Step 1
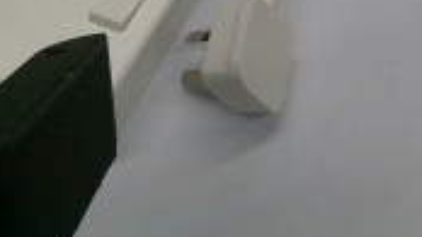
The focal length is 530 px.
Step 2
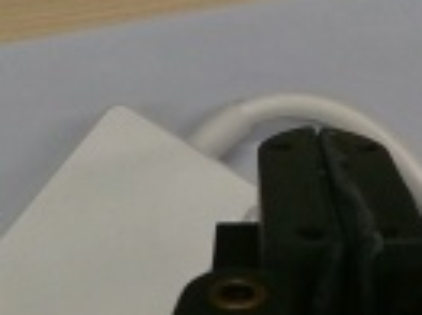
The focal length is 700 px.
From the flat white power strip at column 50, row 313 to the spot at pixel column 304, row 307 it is 3.2 in.
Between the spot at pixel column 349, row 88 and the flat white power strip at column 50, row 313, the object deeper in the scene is the spot at pixel column 349, row 88.
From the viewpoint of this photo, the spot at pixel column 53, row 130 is 7.7 in away.
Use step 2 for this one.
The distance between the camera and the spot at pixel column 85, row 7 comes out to 9.4 in.
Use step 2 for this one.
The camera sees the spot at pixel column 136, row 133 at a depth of 6.7 in.
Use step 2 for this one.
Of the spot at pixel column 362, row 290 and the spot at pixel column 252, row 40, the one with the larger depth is the spot at pixel column 252, row 40.
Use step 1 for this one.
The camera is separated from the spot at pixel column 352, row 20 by 8.8 in.
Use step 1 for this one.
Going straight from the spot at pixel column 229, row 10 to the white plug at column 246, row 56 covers 0.8 in.
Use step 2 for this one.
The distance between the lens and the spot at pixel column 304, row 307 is 3.2 in.
